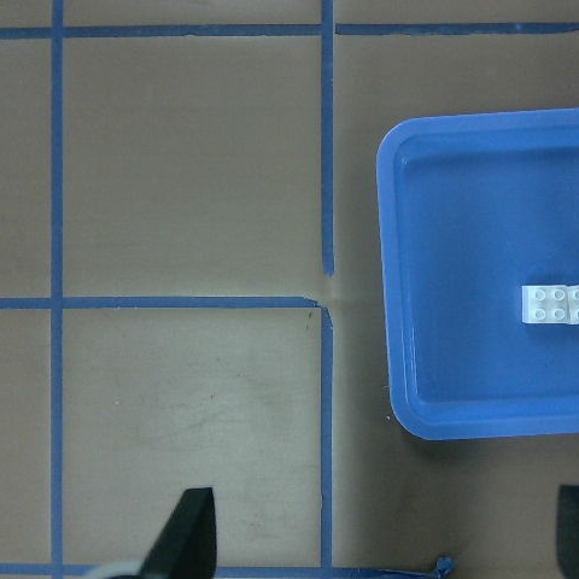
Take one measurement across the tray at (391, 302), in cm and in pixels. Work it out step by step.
Physical span ≈ 26.4 cm
Opposite edges: (550, 110), (568, 432)
Apparent span = sqrt((568 - 550)^2 + (432 - 110)^2) = 323 px
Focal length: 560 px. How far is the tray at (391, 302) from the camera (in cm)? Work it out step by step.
Distance from the camera = focal length * physical span / apparent span = 560 * 26.4 / 323 = 45.8 cm
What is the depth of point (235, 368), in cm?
49.4
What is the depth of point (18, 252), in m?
0.497
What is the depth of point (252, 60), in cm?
49.3
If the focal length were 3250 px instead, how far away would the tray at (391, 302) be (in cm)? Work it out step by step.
Distance from the camera = focal length * physical span / apparent span = 3250 * 26.4 / 323 = 265.6 cm
